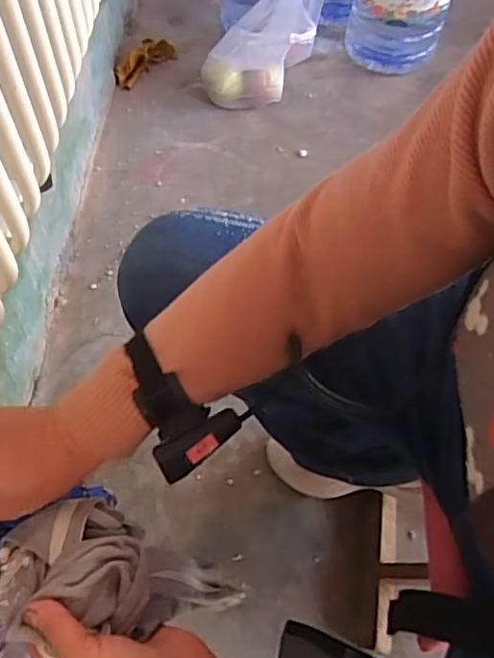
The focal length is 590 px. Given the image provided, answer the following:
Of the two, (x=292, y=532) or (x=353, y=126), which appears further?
(x=353, y=126)

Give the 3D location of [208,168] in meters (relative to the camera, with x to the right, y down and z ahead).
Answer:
(-0.084, -0.335, 1.179)

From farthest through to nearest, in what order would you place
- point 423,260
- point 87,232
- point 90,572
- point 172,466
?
point 87,232
point 172,466
point 90,572
point 423,260

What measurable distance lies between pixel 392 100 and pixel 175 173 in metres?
0.54

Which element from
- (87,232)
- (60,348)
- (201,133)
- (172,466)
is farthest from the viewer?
(201,133)

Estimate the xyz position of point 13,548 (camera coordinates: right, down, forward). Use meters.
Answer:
(-0.174, 0.160, 0.434)

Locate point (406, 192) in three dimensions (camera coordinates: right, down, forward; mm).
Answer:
(82, -74, 316)

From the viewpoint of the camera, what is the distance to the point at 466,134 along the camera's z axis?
28.1 cm

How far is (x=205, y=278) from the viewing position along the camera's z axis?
1.379ft

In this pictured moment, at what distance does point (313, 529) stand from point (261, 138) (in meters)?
0.78

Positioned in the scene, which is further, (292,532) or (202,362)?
(292,532)

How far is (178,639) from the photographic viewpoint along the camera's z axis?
1.287 ft

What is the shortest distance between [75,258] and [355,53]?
33.39 inches

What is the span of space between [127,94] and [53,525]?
1088 millimetres

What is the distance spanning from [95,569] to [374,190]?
0.30 m

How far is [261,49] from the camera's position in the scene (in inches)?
43.43

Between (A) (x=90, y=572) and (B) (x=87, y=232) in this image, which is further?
(B) (x=87, y=232)

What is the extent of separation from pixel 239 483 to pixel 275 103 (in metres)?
0.83

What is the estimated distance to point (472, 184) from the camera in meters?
0.29

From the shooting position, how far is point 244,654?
0.78 meters

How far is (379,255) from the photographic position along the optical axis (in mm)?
346

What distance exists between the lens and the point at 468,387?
12.71 inches

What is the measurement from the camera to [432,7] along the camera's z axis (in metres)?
1.22
